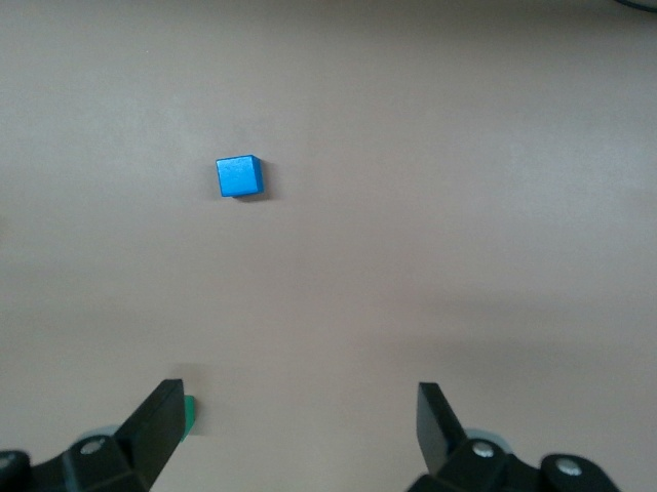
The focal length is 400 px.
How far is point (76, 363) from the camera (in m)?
0.607
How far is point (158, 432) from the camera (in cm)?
12.8
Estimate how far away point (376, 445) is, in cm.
61.8
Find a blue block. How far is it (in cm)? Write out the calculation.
Position in the image: (240, 173)
Edges: (218, 179), (261, 173)
Apparent size = √((261 - 218)² + (179 - 173)²) = 43 px
True size ≈ 5.7 cm
Distance = focal length × true size / apparent size = 400 × 5.7 / 43 = 53.0 cm
